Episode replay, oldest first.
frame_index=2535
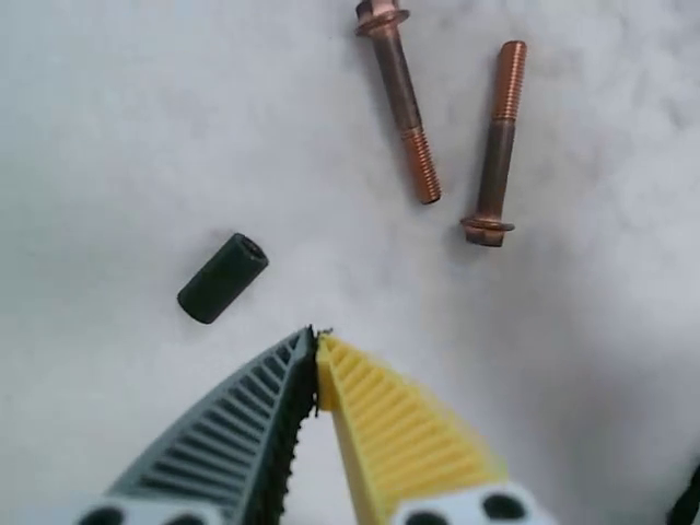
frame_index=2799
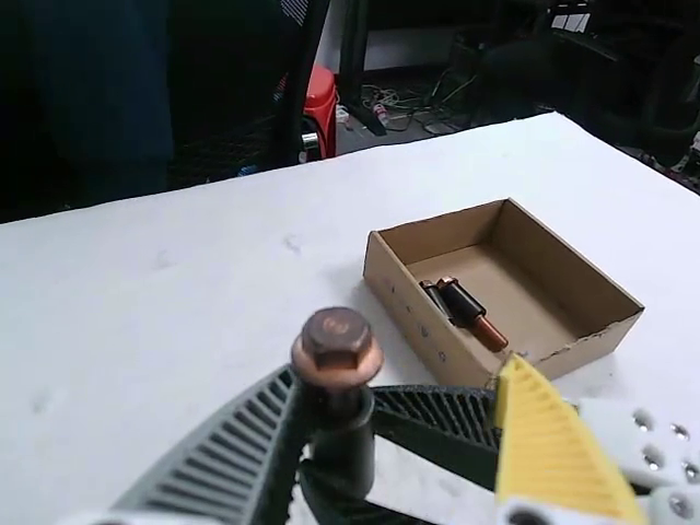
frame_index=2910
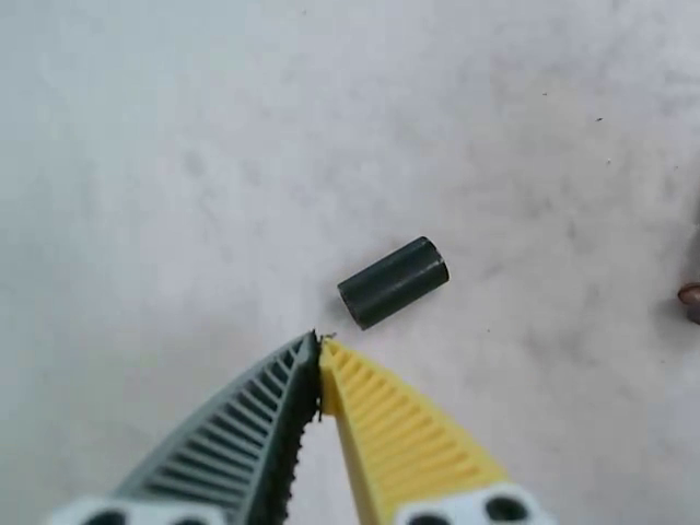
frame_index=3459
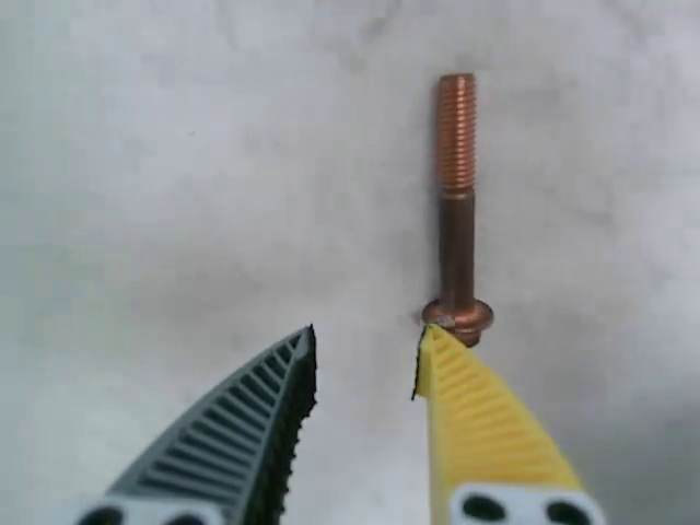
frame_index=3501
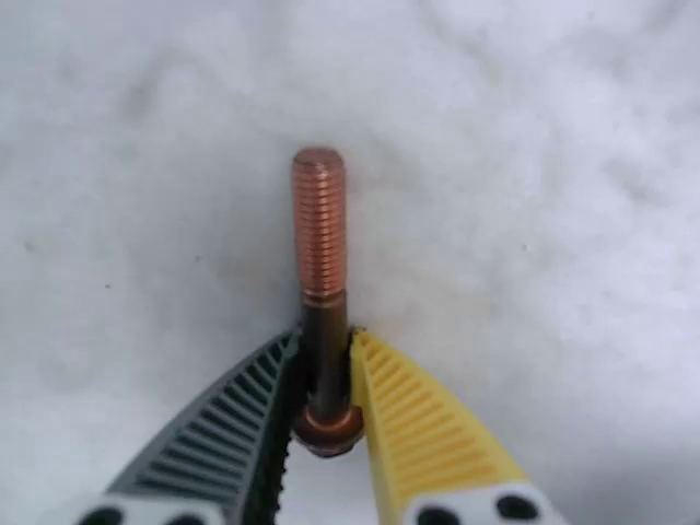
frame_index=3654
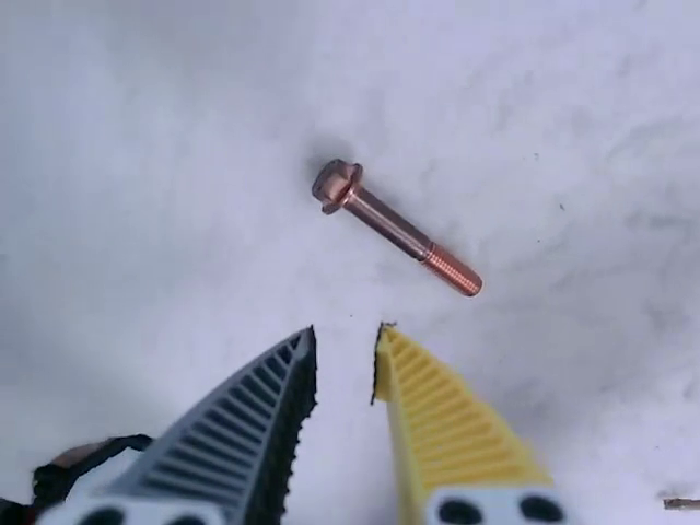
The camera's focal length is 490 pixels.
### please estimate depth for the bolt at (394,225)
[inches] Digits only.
7.2

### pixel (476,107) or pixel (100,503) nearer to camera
pixel (100,503)

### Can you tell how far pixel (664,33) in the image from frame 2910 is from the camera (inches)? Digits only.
8.3

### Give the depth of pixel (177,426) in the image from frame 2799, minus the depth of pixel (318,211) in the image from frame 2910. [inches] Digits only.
4.6

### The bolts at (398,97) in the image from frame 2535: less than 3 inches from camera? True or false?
False.

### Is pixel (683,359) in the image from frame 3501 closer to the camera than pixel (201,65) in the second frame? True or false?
True.

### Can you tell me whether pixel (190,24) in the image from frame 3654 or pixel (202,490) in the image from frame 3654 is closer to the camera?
pixel (202,490) in the image from frame 3654

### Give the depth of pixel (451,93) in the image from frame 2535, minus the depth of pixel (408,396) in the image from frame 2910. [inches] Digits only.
3.6

